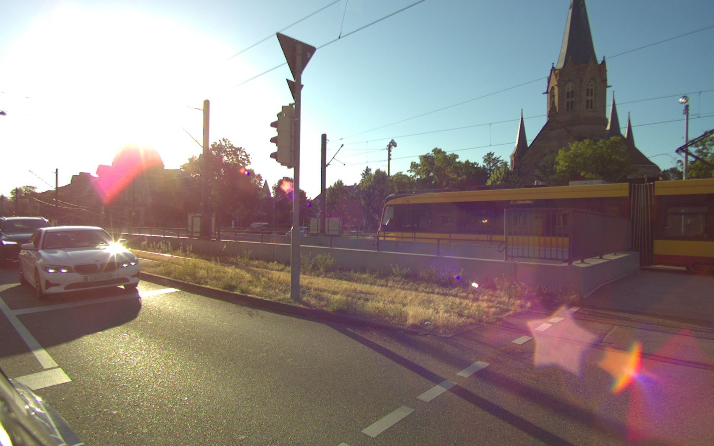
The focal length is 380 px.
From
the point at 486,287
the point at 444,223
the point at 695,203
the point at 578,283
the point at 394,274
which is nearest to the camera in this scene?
the point at 578,283

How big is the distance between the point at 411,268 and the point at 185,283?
5.55 meters

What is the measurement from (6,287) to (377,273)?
9.29 m

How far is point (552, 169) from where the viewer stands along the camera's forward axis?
6395cm

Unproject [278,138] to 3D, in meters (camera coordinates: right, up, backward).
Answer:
(-1.35, 1.41, -6.50)

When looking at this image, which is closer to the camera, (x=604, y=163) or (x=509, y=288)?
(x=509, y=288)

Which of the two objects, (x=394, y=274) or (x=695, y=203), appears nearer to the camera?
(x=394, y=274)

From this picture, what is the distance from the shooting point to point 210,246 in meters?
17.7

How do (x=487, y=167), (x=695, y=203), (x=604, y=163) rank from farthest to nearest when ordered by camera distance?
(x=487, y=167) > (x=604, y=163) > (x=695, y=203)

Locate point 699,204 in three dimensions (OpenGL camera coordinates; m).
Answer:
(11.77, 0.60, -13.42)

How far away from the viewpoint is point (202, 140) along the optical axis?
1840cm

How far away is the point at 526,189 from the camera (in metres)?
17.2

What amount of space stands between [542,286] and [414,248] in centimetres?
1158

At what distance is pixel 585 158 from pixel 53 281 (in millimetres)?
62691

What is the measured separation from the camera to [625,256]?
36.3ft

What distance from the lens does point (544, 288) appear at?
25.9 feet

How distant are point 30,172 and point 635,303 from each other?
5372cm

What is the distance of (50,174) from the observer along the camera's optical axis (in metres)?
42.3

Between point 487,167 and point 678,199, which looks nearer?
point 678,199

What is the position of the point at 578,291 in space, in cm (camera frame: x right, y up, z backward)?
(428, -129, -751)

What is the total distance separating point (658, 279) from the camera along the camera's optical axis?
1020 cm

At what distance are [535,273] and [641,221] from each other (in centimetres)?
939

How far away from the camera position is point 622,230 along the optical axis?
12.1 meters
